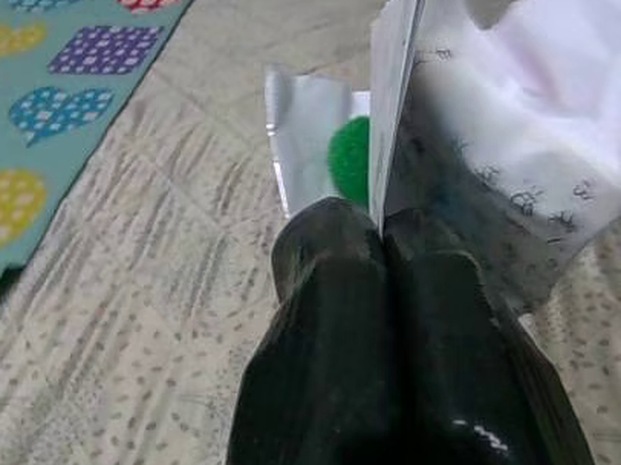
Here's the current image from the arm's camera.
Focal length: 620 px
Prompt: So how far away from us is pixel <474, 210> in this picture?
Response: 4.6 inches

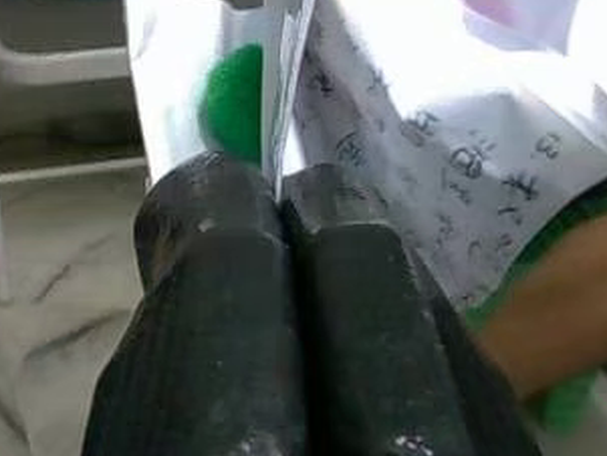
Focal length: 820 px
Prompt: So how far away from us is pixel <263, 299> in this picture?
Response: 2.6 inches

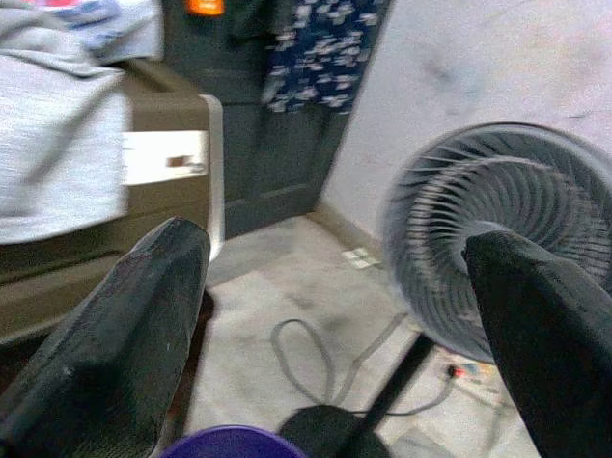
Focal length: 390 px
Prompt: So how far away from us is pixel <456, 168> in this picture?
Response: 16.8 inches

